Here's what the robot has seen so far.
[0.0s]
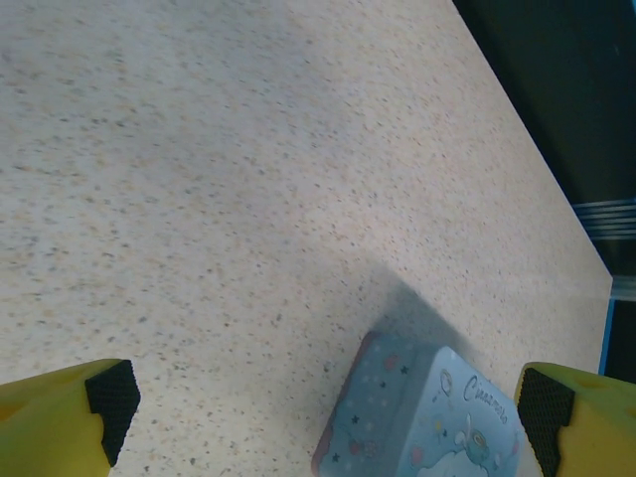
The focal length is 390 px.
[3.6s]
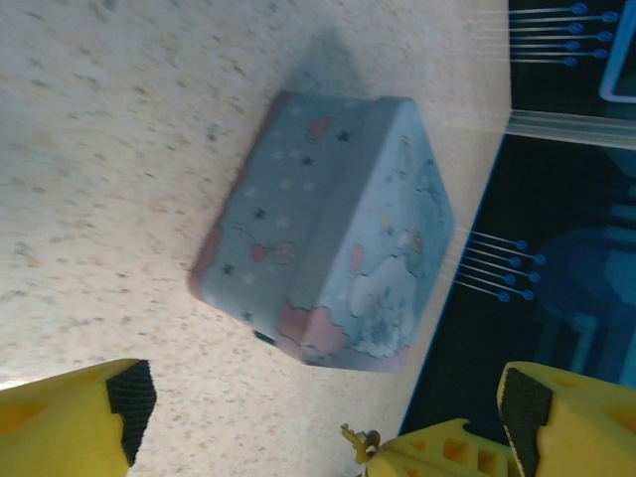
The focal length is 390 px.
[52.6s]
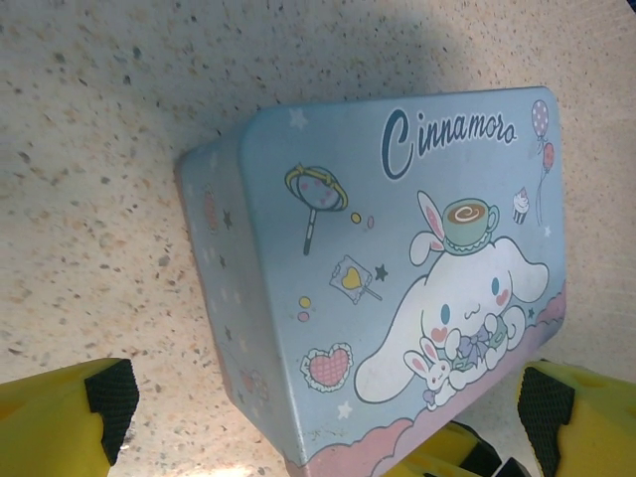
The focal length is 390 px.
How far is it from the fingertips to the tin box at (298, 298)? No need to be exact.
Approx. 3 cm
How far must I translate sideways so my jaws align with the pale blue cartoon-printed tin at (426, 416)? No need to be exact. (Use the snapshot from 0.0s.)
7 cm to the right
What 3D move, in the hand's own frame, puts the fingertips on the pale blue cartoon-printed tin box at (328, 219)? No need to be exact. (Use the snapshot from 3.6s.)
0 cm to the right, 0 cm up, 8 cm forward
